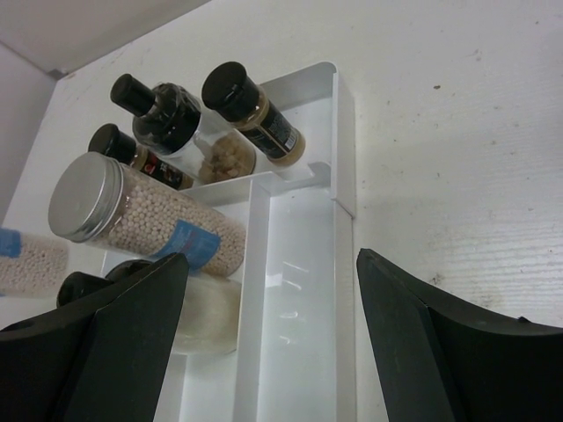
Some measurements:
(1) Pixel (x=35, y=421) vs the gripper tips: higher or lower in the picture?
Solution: Lower
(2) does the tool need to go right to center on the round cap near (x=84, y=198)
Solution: Nope
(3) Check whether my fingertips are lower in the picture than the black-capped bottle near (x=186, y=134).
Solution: Yep
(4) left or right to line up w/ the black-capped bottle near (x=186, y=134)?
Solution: left
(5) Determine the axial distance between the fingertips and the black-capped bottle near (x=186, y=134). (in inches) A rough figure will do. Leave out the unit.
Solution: 6
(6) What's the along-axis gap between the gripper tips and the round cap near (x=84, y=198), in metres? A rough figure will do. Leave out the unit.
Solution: 0.06
